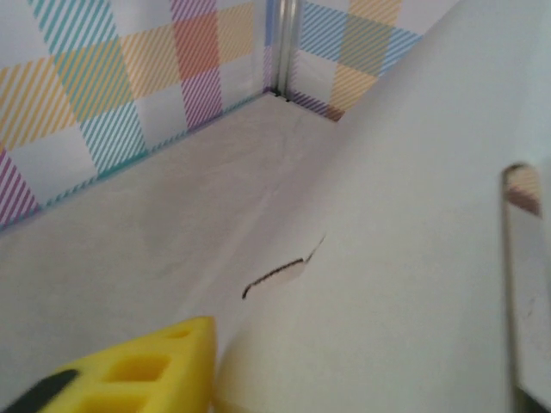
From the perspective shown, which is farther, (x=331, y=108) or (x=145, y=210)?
(x=331, y=108)

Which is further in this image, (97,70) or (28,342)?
(97,70)

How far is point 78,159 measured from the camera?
468 millimetres

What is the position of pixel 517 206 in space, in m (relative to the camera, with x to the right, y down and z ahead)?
(0.381, -0.001, 0.516)

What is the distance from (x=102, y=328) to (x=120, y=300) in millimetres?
32

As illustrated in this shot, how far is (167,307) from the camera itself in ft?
1.166

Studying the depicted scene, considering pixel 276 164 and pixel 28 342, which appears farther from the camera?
pixel 276 164

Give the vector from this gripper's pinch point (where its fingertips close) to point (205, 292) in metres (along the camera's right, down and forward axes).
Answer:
(-0.072, 0.058, 0.278)

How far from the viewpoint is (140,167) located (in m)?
0.510

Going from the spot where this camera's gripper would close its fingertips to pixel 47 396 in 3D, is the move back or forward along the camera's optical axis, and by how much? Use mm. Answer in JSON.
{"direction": "back", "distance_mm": 35}

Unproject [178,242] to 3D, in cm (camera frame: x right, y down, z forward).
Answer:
(-11.3, 4.3, 41.6)

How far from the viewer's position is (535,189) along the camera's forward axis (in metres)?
0.540

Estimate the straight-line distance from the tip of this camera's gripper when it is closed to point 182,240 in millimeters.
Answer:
344

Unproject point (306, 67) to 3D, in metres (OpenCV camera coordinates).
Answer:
(0.076, -0.292, 0.701)

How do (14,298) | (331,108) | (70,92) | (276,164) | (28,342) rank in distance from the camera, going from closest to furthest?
(28,342) < (14,298) < (70,92) < (276,164) < (331,108)

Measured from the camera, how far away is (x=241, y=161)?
0.536 m

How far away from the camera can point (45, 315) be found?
0.340m

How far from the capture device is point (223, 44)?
580 millimetres

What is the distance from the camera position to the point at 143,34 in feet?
1.502

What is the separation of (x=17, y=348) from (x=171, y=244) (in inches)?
6.94

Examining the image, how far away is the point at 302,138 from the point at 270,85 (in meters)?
0.215

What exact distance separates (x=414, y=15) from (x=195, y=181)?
431 mm

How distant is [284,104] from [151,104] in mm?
264

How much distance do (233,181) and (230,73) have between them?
0.243m

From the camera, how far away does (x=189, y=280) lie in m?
0.380

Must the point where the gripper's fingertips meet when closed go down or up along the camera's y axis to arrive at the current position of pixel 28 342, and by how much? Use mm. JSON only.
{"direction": "down", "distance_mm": 94}

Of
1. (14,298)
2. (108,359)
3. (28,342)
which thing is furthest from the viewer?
(14,298)
